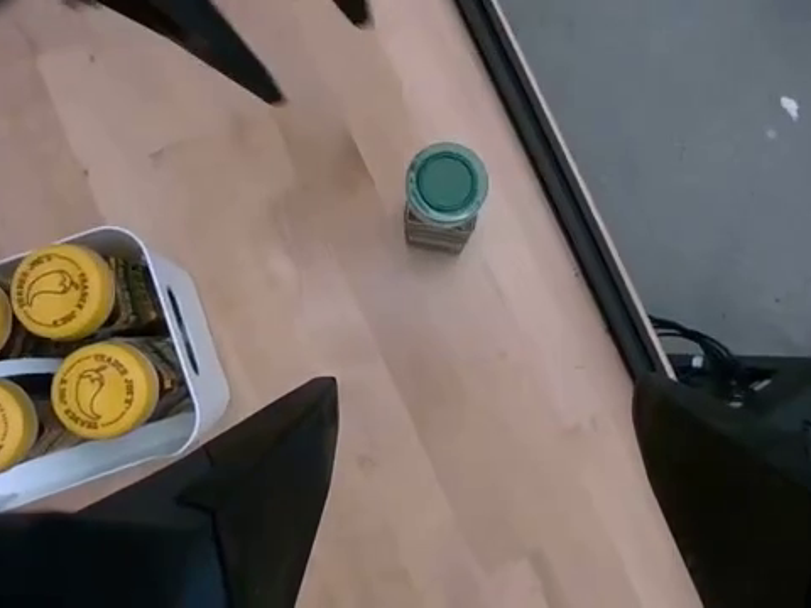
Is my end effector aligned on the green-lidded spice jar near 446,174 inside 45 mm? Yep.
Tell me the along-axis distance from the gripper's tips to the green-lidded spice jar near 446,174. Report lengths in mm. 208 mm.
